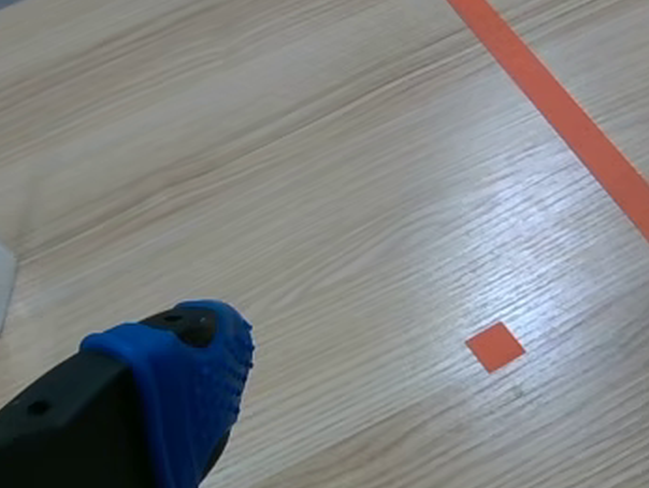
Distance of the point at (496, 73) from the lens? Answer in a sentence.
It's 42.1 centimeters away.

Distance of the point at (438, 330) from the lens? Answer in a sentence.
It's 34.2 centimeters away.

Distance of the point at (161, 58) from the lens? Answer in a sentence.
It's 48.8 centimeters away.

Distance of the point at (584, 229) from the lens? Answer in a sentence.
It's 35.3 centimeters away.

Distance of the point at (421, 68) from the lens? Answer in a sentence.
It's 43.6 centimeters away.

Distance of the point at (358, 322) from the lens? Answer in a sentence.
It's 35.4 centimeters away.

